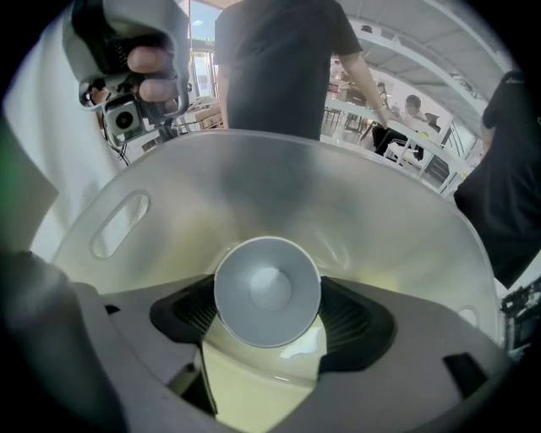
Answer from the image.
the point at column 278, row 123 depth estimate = 44.3 cm
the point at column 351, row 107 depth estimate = 51.7 cm
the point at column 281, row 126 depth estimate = 45.2 cm
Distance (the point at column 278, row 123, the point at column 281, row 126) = 1.9 cm
